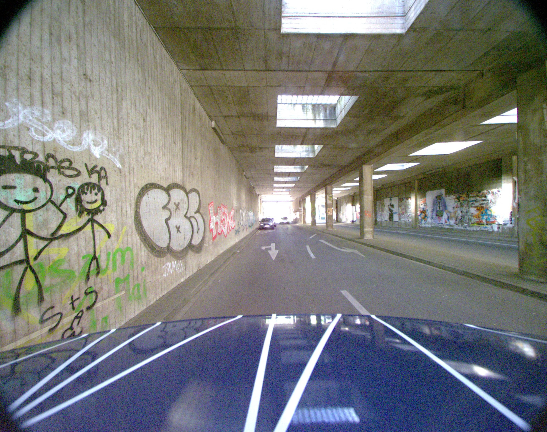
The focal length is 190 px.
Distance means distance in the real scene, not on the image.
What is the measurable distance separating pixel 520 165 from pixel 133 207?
7.12m

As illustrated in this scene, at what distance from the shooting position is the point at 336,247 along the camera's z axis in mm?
9753

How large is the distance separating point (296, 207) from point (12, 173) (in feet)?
128

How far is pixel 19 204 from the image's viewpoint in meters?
1.63

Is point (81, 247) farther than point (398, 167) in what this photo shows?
No

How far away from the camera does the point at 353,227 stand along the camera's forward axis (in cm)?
2383

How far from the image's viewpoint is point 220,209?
26.1 feet

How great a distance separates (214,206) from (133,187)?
164 inches

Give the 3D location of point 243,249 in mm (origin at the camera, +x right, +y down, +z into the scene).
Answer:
(-1647, 1635, 10200)

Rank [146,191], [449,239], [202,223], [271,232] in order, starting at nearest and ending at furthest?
[146,191]
[202,223]
[449,239]
[271,232]

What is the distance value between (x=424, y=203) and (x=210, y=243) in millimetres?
18697

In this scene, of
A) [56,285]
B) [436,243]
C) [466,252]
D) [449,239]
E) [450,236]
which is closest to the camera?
[56,285]

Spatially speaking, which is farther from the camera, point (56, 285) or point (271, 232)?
point (271, 232)

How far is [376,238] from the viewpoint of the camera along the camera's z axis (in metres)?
12.7

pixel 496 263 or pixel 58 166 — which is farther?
pixel 496 263

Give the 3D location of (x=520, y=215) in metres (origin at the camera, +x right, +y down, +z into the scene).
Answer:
(4.94, -0.06, 3.86)

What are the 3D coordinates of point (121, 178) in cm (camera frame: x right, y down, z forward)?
(-218, -56, 273)

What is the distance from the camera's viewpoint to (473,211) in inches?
505

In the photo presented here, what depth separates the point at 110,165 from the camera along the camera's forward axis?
256 cm

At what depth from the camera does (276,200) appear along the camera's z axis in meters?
45.1

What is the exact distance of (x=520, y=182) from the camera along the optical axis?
3.80 metres

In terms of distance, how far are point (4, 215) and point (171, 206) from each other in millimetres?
2534

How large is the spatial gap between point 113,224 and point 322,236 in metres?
13.0
